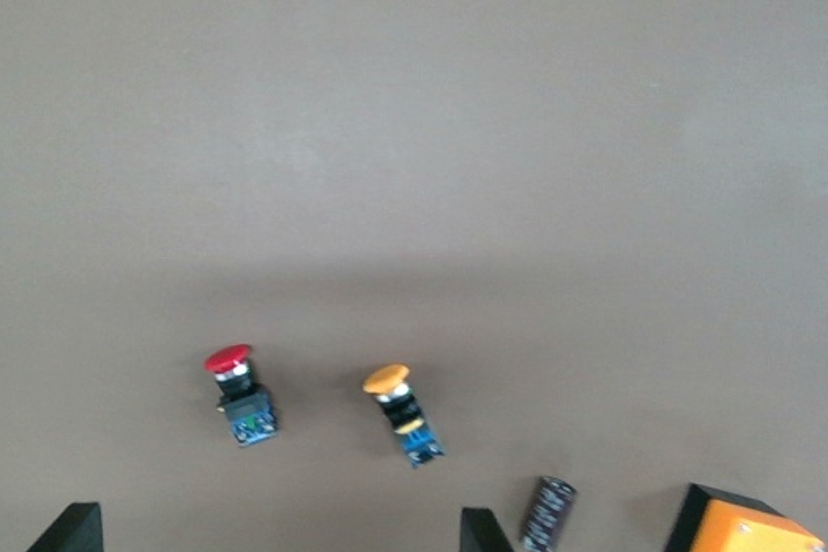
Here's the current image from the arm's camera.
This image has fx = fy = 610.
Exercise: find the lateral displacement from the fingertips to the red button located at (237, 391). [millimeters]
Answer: It's 59 mm left.
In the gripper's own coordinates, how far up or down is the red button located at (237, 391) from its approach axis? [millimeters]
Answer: It's 52 mm down in the gripper's frame.
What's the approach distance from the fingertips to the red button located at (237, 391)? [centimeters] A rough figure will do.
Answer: Approximately 33 cm.
